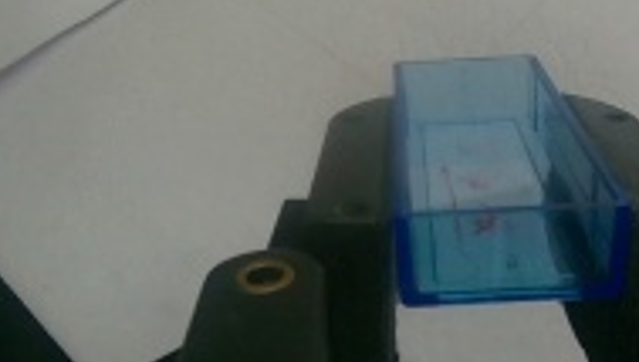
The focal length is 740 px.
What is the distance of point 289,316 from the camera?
0.222ft

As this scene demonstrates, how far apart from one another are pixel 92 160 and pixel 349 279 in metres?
0.159

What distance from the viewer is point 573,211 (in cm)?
7.5

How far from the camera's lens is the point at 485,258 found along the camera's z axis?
0.077 metres

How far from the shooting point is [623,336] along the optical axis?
7.5 centimetres

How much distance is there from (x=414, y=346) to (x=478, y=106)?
0.256ft

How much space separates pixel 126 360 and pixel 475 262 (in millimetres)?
134

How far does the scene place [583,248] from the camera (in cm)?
7.5

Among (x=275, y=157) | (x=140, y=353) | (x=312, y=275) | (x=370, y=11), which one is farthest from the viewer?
(x=370, y=11)

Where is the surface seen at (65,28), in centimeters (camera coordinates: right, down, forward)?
(-8.2, -5.0, 24.7)

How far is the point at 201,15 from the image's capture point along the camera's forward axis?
0.796 ft

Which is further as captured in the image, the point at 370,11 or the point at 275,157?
the point at 370,11

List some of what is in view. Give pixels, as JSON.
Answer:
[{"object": "empty blue cap", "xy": [502, 197]}]

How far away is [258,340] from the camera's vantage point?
0.214ft

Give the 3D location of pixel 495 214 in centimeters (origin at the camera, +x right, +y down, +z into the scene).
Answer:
(1.9, 0.4, 7.6)

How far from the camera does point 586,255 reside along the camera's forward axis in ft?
0.246

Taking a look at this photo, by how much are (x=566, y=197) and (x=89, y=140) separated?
170mm

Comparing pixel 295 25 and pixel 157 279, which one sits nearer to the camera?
pixel 157 279
